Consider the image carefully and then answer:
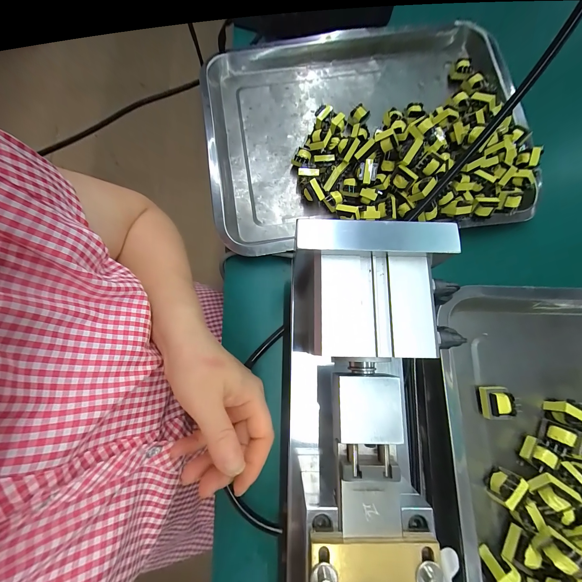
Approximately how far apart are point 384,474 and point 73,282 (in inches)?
9.26

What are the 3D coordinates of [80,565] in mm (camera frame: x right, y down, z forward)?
(-128, 167, 158)

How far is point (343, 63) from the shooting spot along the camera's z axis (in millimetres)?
336

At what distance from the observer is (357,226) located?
15.9cm

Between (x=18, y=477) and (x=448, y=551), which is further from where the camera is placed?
(x=448, y=551)

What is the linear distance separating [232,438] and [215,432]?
0.49 inches

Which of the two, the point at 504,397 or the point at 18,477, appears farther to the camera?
the point at 504,397

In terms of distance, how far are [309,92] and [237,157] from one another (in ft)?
0.437

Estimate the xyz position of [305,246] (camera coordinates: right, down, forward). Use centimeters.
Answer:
(0.8, -2.6, 15.4)

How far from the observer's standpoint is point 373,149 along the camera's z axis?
0.928ft

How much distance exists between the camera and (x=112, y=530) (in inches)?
6.94

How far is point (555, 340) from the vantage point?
9.74 inches

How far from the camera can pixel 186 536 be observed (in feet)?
1.084

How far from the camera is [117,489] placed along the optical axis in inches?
7.14

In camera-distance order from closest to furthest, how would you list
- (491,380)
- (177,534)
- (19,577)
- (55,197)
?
(19,577) → (55,197) → (491,380) → (177,534)

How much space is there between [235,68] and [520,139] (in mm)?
370

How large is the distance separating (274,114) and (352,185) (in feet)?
0.483

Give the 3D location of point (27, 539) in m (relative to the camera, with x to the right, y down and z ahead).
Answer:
(-0.141, 0.133, 0.139)

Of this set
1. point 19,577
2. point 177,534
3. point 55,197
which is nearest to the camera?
point 19,577

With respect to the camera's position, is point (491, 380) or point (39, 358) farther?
point (491, 380)

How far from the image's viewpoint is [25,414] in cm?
14.0

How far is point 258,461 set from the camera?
0.188 metres

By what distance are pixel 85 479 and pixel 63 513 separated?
0.064ft
